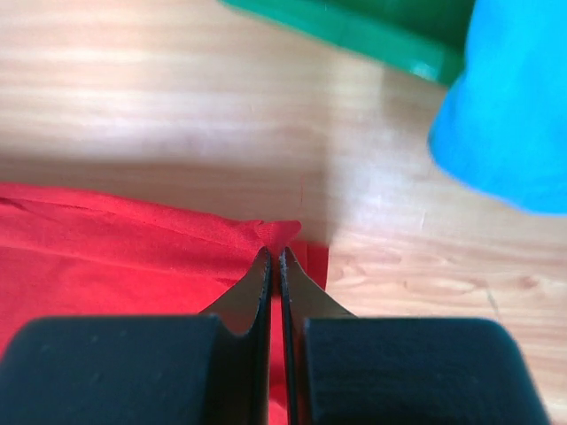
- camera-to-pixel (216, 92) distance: 19.6 centimeters
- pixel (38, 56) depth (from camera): 20.1 centimeters
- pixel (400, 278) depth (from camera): 22.2 centimeters
